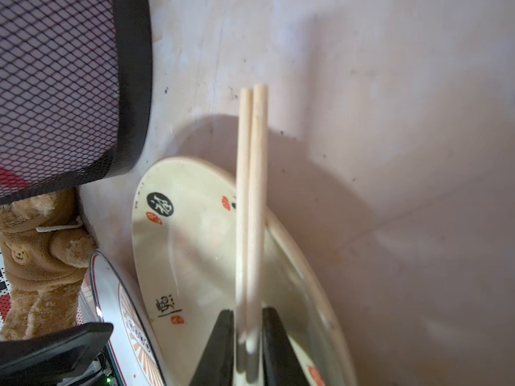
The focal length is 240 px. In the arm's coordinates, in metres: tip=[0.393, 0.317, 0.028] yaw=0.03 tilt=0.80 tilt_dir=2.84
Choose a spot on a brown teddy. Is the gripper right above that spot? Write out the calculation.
Brown teddy: at (47, 245)
Spot straight below the gripper: (269, 311)
Error right in the image ≈ -0.363 m
Error up in the image ≈ -0.073 m (measured parallel to the ground, though from here the point appears above the landing spot)
Image right, in the arm's axes = (cos(yaw), sin(yaw)) = (cos(0.03), sin(0.03)) = (1.000, 0.030)
Image up, in the arm's axes = (-sin(yaw), cos(yaw)) = (-0.030, 1.000)
Move = error right × image right + error up × image up = -0.363 × (1.000, 0.030) + (-0.073) × (-0.030, 1.000) = (-0.361, -0.084) m
New position = tip + move = (0.393, 0.317) + (-0.361, -0.084) = (0.032, 0.233) m
Length of the move = √((-0.361)² + (-0.084)²) = 0.371 m
Lined up (within 0.02 m)? 0.371 ≥ 0.02, so no
